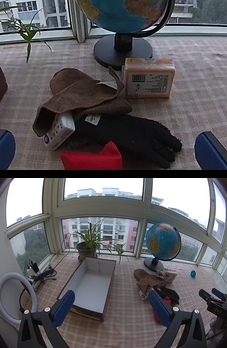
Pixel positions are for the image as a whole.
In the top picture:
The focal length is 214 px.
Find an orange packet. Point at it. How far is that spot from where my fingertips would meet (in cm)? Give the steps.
Where the fingertips would meet: at (105, 128), depth ≈ 12.9 cm
Orange packet: at (148, 83), depth ≈ 45.5 cm
Forward = object depth − fingertip depth = 45.5 − 12.9 = 32.6 cm
Right of the fingertips ≈ 9.6 cm
Down from the fingertips ≈ -0.8 cm
Total distance = √(forward² + right² + down²) = √(32.6² + 9.6² + (-0.8)²) = 34.0 cm
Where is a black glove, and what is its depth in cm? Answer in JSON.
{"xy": [138, 136], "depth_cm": 35.9}
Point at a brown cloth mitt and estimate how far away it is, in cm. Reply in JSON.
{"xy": [81, 96], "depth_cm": 41.5}
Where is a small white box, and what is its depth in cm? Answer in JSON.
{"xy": [60, 133], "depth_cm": 35.7}
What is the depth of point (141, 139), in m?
0.353
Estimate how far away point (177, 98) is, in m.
0.484
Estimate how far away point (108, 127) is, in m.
0.376
